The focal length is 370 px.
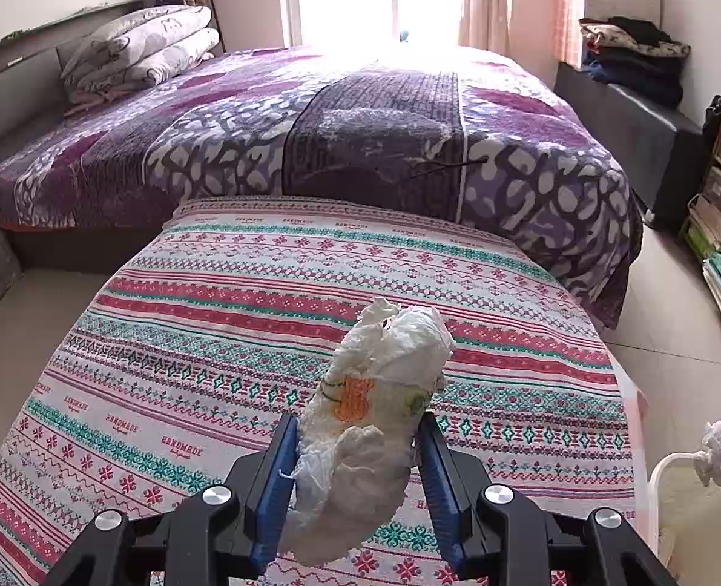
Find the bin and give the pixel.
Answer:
(680, 502)

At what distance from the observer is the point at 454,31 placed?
190.5 cm

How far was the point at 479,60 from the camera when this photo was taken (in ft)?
3.677

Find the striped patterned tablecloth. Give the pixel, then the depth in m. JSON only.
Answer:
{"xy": [220, 357], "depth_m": 0.322}

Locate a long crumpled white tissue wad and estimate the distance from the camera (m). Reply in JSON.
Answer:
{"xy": [377, 411], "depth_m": 0.101}

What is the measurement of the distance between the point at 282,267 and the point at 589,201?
1.384 feet

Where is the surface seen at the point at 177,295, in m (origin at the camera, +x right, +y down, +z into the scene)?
(-0.202, -0.002, 0.378)

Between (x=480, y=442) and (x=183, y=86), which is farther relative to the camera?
(x=183, y=86)

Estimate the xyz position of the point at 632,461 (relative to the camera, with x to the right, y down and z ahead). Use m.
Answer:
(0.230, 0.133, 0.227)

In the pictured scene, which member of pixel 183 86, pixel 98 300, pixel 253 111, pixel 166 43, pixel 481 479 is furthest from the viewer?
pixel 166 43

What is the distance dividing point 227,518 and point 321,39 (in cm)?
278.5

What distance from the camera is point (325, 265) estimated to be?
1.296ft

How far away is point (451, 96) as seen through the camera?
0.646 meters

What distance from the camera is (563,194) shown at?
456 mm

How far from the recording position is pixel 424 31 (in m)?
1.997

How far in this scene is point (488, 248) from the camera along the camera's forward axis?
0.436 metres

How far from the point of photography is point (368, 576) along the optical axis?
19.0cm

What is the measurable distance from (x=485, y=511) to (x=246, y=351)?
0.959 feet

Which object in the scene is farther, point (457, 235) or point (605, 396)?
point (457, 235)

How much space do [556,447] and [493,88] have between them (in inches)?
31.13
